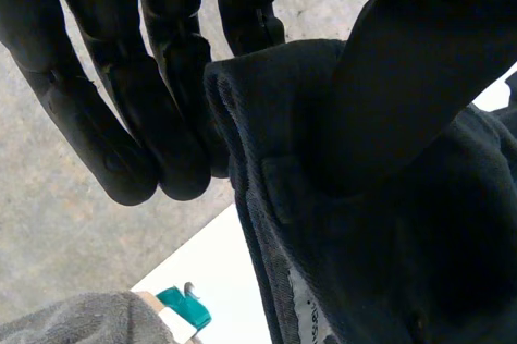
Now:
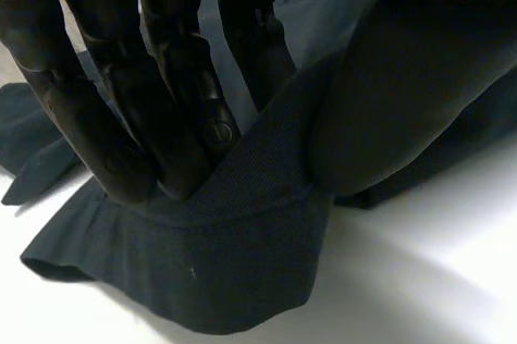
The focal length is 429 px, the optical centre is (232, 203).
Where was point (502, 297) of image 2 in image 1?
out of view
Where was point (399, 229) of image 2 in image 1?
out of view
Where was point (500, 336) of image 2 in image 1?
out of view
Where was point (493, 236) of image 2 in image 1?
out of view
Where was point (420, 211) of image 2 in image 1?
out of view
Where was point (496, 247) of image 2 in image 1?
out of view
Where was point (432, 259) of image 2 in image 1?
out of view
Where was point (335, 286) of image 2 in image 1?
out of view
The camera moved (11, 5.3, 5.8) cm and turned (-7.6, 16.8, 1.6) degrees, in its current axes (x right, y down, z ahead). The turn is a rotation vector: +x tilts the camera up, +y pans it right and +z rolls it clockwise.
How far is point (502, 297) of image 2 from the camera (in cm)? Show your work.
Match in image 1: out of view, so can't triangulate
Depth: about 15.4 cm
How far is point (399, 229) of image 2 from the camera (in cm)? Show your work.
Match in image 1: out of view, so can't triangulate
Depth: about 18.6 cm
